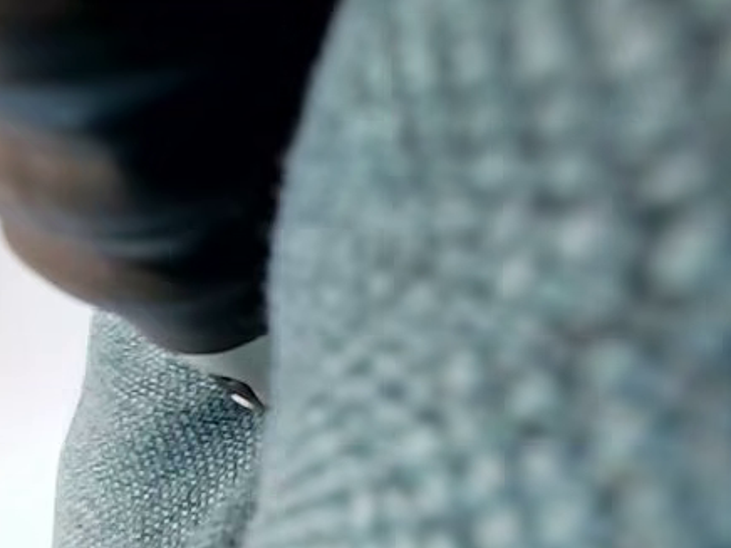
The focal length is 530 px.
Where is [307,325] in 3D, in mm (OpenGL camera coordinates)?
(-6, -5, -51)

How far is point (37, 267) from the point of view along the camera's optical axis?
0.221 feet

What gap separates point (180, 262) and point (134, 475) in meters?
0.047

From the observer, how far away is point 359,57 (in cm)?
4.6

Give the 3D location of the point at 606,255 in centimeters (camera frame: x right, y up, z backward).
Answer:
(1.7, 0.1, -3.9)

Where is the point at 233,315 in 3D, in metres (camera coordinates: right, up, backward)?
(-0.019, -0.006, -0.076)

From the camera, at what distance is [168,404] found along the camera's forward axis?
0.298 feet

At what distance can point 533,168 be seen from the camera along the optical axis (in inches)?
1.64

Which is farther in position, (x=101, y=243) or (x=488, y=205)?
(x=101, y=243)

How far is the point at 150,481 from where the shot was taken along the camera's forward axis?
3.49 inches

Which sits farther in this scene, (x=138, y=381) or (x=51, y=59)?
(x=138, y=381)

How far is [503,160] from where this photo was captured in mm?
39

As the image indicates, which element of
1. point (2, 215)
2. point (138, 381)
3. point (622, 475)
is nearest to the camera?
point (622, 475)

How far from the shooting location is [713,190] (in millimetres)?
36

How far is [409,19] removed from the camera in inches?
1.74

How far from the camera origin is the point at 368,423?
0.139 ft

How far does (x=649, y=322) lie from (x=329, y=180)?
0.095ft

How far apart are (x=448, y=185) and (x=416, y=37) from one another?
1.3 cm

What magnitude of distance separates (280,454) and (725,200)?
43 millimetres

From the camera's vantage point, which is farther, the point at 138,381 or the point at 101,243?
the point at 138,381

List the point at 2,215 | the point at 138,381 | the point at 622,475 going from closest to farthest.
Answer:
1. the point at 622,475
2. the point at 2,215
3. the point at 138,381
